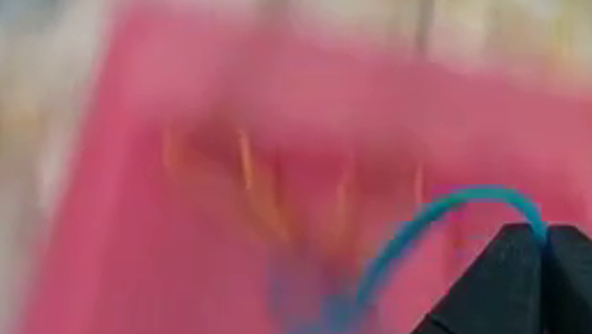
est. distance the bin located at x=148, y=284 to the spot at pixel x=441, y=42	21.4 centimetres
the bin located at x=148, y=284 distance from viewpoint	32.1 centimetres
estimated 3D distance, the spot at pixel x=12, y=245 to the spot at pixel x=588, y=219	26.6 centimetres
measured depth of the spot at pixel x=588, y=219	37.8 centimetres
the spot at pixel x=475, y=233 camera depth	36.3 centimetres
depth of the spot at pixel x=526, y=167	39.1 centimetres
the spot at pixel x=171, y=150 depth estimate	35.7 centimetres
